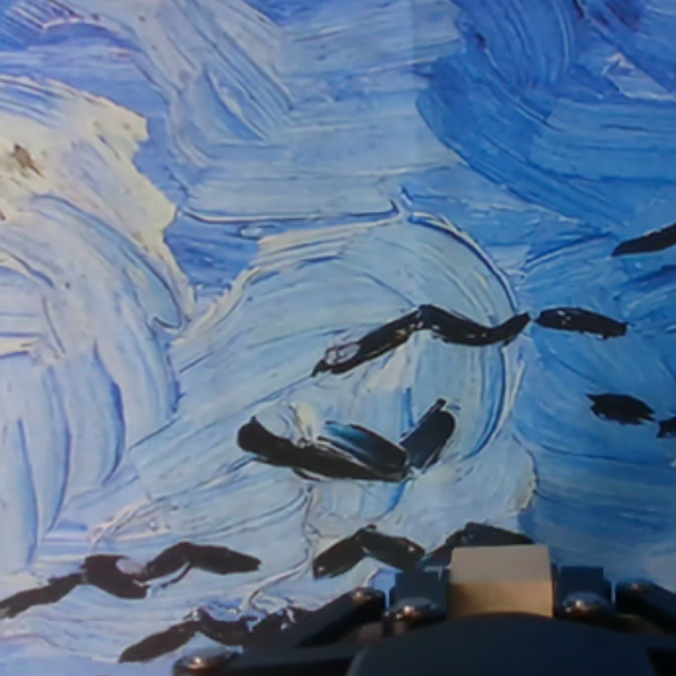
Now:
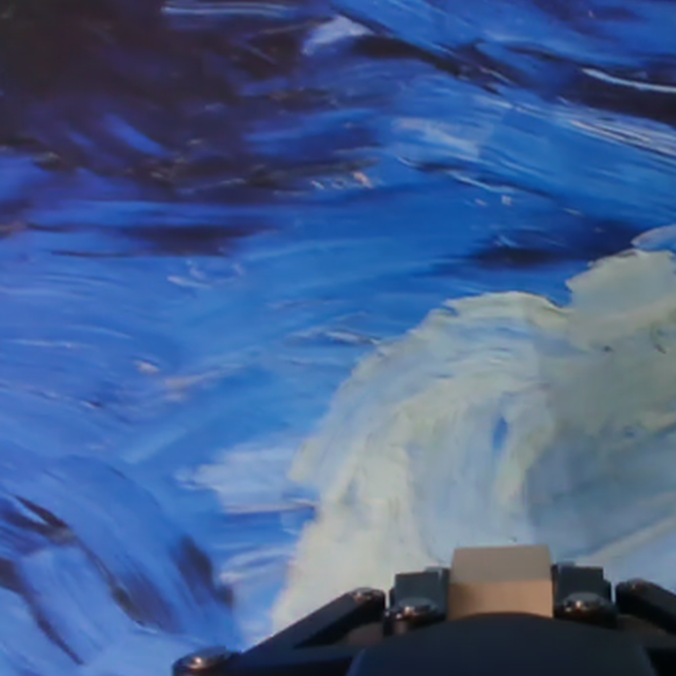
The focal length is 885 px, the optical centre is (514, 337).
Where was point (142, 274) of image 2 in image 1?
out of view
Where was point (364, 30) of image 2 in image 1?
out of view
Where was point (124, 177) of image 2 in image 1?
out of view
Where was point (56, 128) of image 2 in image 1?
out of view
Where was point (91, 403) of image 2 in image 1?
out of view
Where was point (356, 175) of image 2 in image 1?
out of view
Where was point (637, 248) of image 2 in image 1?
out of view
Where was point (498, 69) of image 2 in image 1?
out of view
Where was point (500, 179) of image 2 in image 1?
out of view
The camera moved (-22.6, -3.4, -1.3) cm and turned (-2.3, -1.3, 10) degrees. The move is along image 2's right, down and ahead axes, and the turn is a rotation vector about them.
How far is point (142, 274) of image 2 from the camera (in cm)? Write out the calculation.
Match in image 1: out of view, so can't triangulate
Depth ≈ 29.3 cm
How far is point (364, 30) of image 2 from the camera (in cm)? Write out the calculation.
Match in image 1: out of view, so can't triangulate
Depth ≈ 28.3 cm
